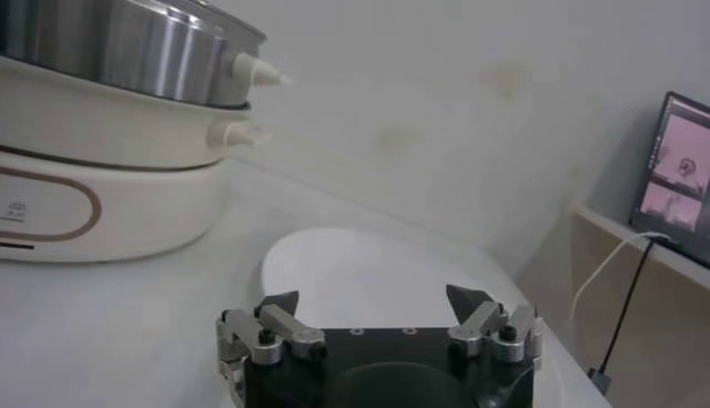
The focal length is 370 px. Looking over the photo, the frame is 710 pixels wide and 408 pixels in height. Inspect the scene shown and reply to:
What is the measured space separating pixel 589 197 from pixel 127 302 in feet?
2.693

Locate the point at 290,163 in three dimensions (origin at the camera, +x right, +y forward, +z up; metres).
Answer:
(-0.133, 0.720, 0.093)

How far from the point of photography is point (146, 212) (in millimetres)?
300

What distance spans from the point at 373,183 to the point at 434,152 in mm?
135

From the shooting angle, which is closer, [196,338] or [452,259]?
[196,338]

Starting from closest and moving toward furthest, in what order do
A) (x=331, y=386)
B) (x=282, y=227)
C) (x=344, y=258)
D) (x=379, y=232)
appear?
(x=331, y=386), (x=344, y=258), (x=282, y=227), (x=379, y=232)

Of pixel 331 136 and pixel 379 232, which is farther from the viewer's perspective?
pixel 331 136

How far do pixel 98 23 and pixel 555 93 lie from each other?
0.730 m

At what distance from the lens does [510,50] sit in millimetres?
678

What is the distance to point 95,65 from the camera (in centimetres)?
23.3

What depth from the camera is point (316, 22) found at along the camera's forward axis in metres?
0.653

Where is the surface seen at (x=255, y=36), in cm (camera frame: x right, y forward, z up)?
(-9.3, 33.2, 15.9)

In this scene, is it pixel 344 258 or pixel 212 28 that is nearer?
pixel 212 28

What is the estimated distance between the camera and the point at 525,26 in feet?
2.189

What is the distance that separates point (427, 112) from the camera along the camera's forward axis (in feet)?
2.309

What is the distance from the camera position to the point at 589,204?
0.760 meters

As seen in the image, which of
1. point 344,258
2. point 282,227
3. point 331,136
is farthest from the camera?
point 331,136

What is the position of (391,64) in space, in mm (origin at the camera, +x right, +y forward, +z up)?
(62, 678, 271)

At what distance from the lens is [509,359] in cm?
14.5

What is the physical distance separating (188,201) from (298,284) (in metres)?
0.130

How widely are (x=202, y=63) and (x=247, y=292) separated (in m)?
0.202

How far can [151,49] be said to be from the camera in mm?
250

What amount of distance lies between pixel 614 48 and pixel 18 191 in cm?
88.4
